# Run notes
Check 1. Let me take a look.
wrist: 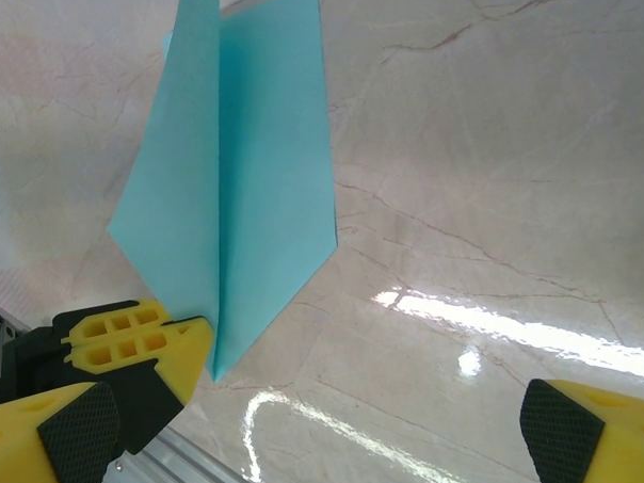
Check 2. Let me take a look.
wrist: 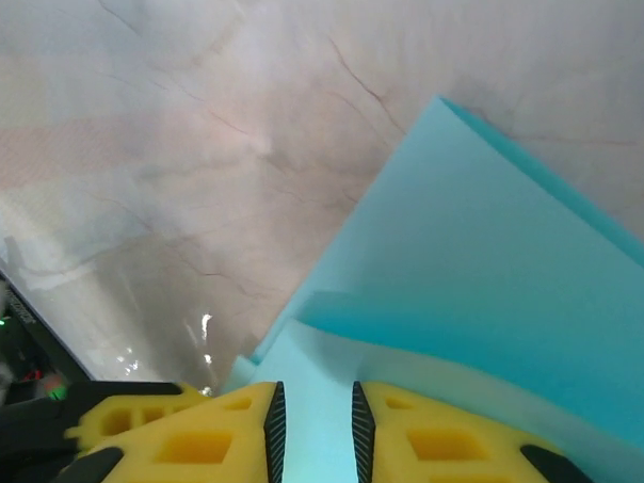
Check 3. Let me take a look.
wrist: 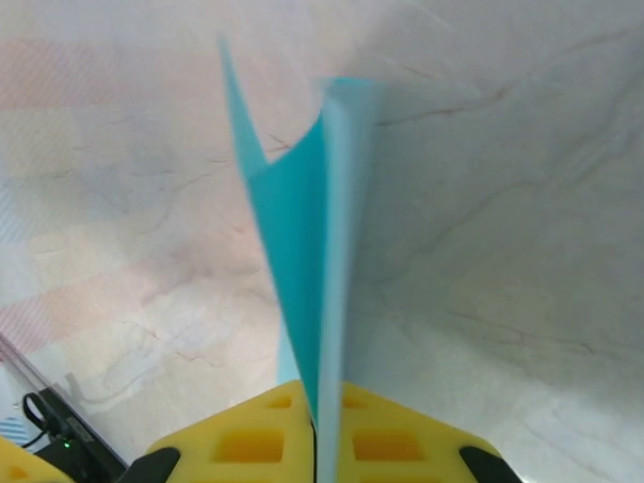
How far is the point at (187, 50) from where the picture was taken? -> approx. 137 mm
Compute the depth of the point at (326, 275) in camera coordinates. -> approx. 126 mm
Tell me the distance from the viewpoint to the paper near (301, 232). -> approx. 127 mm
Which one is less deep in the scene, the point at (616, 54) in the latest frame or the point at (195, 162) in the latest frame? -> the point at (616, 54) in the latest frame
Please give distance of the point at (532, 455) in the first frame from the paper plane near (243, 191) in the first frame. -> approx. 154 mm
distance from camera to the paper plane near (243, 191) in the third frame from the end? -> approx. 199 mm
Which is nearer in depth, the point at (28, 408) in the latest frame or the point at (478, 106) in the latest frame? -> the point at (478, 106) in the latest frame
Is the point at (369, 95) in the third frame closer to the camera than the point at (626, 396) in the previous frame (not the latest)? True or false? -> false
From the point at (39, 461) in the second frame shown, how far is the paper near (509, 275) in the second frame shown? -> approx. 141 mm
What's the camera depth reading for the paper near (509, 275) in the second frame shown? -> approx. 78 mm
